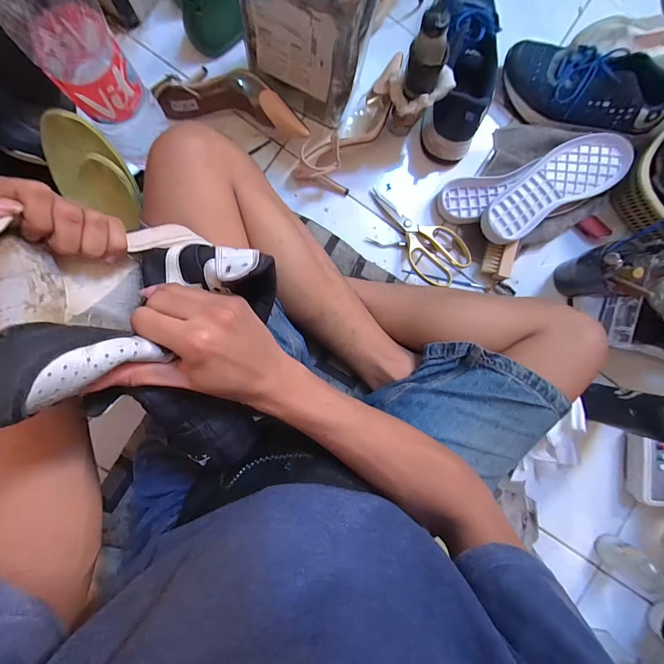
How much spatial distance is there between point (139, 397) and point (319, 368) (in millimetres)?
296

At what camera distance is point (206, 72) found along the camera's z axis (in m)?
0.55

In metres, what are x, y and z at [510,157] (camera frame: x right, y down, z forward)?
(0.309, -0.302, 0.584)

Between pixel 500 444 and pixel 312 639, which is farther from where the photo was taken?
pixel 500 444

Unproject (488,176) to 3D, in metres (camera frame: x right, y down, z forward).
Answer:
(0.276, -0.274, 0.593)

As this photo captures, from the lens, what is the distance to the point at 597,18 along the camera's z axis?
2.006 feet

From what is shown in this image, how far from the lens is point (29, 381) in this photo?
0.580 feet

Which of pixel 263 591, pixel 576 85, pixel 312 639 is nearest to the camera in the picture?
pixel 312 639

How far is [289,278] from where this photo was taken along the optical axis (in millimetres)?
425

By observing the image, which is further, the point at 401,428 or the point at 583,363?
the point at 583,363

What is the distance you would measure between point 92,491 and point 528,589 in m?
0.37

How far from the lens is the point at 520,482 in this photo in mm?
600

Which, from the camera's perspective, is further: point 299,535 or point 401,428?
point 401,428

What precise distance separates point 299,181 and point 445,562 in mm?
547

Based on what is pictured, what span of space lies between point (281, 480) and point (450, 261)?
17.43 inches

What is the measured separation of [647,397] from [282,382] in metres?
0.56

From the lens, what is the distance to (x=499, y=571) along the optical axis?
25.9 centimetres

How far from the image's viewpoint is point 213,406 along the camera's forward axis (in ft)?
0.96

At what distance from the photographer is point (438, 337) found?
486mm

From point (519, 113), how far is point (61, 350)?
72.1cm

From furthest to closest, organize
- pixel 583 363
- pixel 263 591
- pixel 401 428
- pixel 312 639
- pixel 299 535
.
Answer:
pixel 583 363 → pixel 401 428 → pixel 299 535 → pixel 263 591 → pixel 312 639

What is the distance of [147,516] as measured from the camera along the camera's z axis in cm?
37.0

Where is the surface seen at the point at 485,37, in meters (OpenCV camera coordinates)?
(0.223, -0.428, 0.490)
